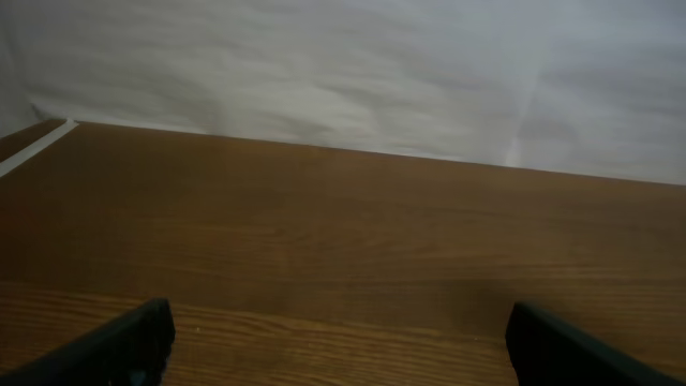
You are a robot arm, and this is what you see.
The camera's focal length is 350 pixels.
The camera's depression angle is 30°.
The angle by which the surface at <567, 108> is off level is 90°.
